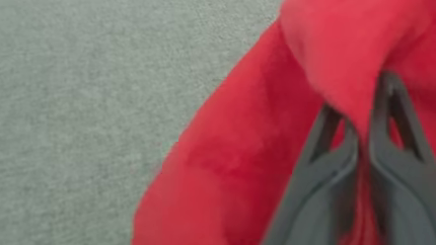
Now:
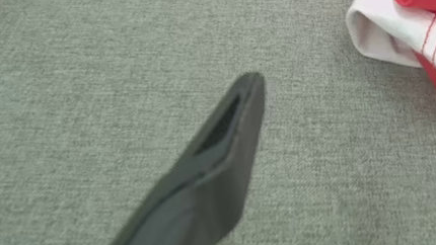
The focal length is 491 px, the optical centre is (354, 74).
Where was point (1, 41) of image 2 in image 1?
out of view
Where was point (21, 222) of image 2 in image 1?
out of view
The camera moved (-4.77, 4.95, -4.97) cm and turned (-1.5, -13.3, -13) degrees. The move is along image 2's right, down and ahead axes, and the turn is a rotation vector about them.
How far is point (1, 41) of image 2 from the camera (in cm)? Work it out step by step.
Same point in image 1: out of view, so can't triangulate
Depth ≈ 19.6 cm
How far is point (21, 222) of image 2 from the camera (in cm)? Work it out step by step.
Same point in image 1: out of view, so can't triangulate
Depth ≈ 14.2 cm
